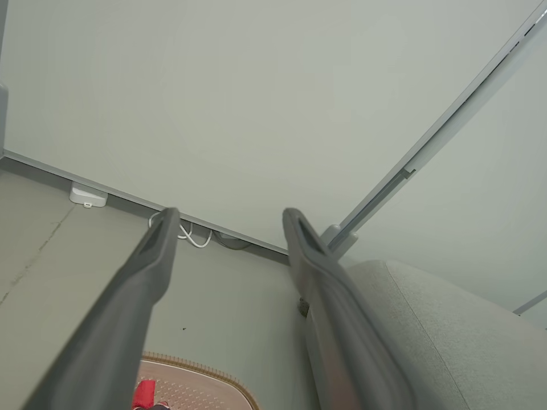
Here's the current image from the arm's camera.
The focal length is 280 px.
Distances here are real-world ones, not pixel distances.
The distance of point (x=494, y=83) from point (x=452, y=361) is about 63.8 centimeters.
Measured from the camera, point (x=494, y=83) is 69.8 centimeters away.
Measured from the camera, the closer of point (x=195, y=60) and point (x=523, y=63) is point (x=195, y=60).
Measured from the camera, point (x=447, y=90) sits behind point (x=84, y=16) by 22.7 centimeters.
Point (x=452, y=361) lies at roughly 46.6 centimeters from the camera.
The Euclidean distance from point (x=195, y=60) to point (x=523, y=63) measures 75.8 centimeters.
